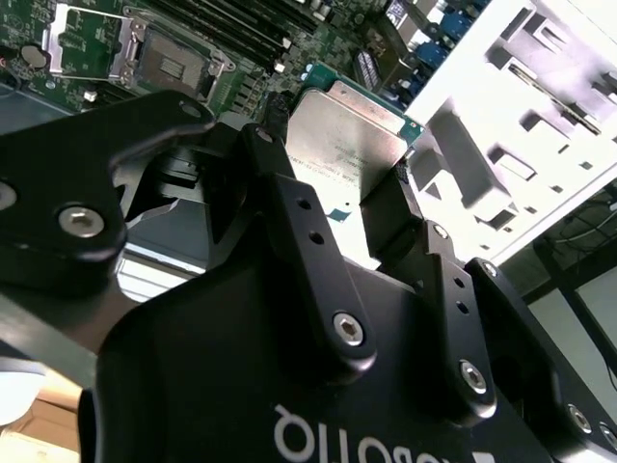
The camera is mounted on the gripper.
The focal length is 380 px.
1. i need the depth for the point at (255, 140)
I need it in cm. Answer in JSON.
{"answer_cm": 10.9}
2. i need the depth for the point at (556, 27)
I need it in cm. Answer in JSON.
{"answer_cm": 32.9}
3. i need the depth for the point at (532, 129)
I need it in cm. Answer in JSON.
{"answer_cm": 40.4}
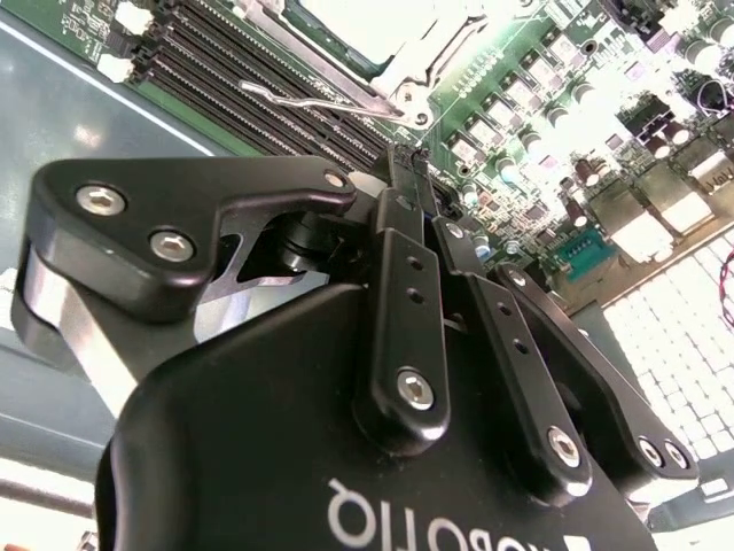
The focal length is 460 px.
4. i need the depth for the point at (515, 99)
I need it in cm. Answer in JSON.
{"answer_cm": 18.1}
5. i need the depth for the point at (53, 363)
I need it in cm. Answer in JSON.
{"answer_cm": 8.7}
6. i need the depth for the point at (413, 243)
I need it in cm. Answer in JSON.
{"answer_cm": 11.0}
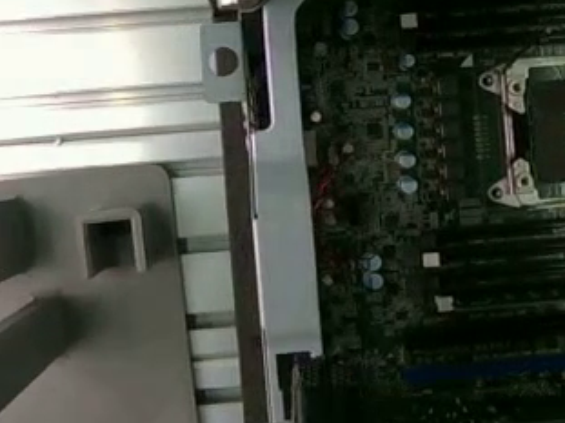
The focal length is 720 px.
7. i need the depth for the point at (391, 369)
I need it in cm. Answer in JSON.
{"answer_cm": 36.3}
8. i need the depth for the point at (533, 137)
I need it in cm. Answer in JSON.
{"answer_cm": 35.3}
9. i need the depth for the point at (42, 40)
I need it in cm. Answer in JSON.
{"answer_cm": 36.8}
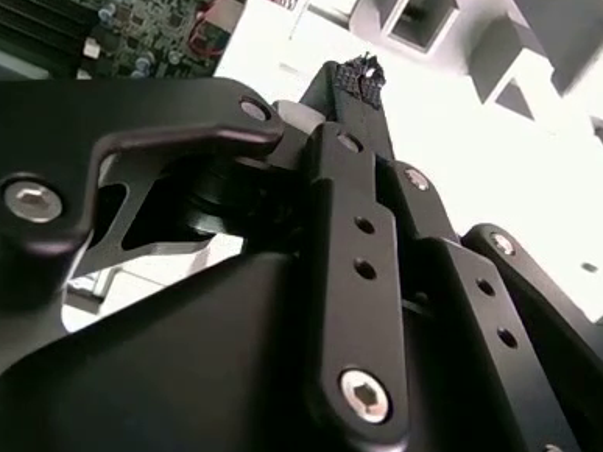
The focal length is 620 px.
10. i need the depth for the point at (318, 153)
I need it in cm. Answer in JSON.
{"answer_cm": 12.0}
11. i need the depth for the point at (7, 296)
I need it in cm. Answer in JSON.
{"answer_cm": 7.5}
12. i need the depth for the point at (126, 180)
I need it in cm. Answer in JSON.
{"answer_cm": 9.9}
